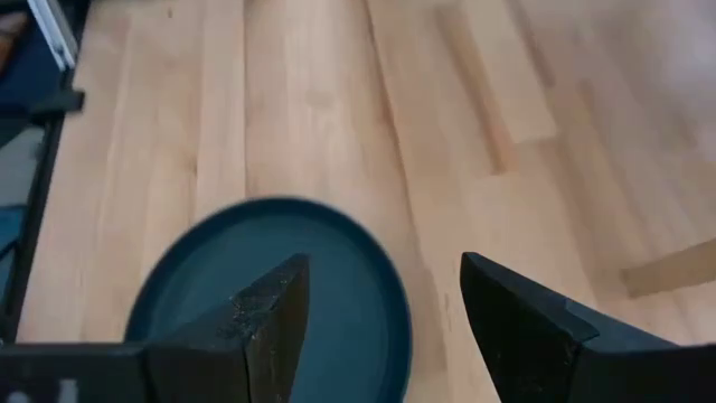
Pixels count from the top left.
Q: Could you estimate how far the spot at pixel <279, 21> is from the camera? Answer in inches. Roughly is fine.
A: 16 inches
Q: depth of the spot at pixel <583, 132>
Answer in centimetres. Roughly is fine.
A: 30 centimetres
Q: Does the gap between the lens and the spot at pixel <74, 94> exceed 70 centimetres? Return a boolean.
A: false
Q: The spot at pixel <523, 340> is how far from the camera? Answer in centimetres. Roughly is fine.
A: 7 centimetres
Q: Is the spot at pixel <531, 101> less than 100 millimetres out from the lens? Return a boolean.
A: false
